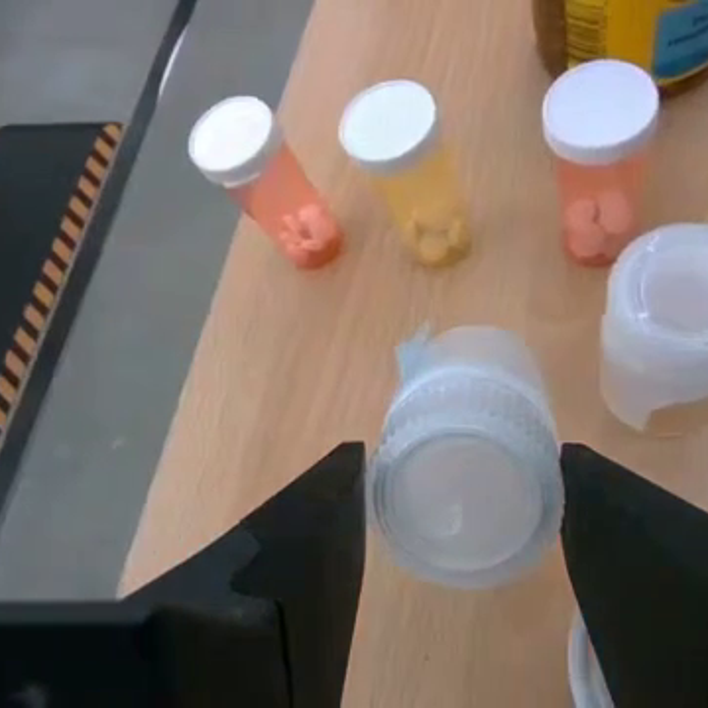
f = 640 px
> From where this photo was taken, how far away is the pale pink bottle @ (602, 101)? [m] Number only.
0.148
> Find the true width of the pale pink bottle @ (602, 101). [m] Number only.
0.021
